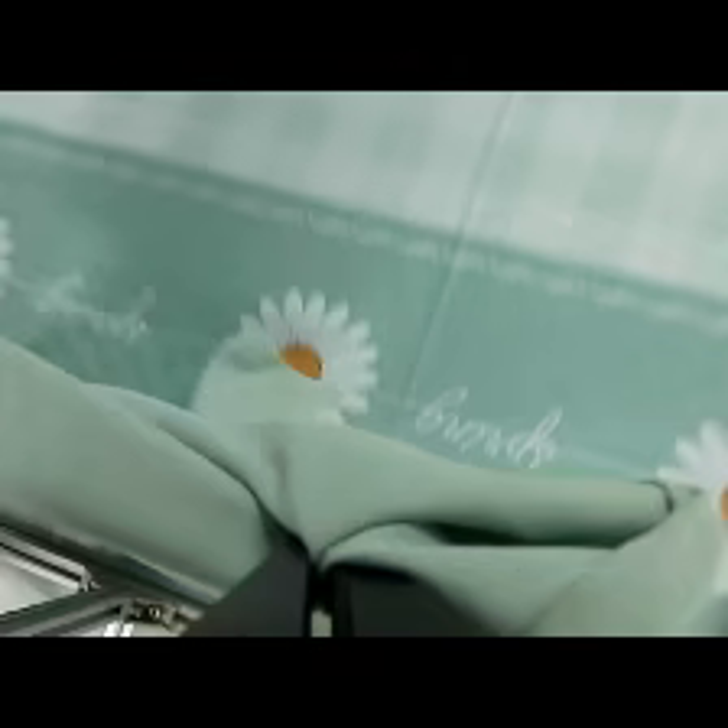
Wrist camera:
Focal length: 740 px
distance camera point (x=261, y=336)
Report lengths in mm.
approx. 563 millimeters
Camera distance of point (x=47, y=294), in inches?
approx. 23.1 inches
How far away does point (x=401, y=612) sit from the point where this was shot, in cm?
approx. 14.0 centimeters
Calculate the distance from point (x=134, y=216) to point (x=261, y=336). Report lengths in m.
approx. 0.147 meters
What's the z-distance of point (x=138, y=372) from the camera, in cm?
approx. 57.6 centimeters
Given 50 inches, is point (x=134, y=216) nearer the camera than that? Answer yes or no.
yes
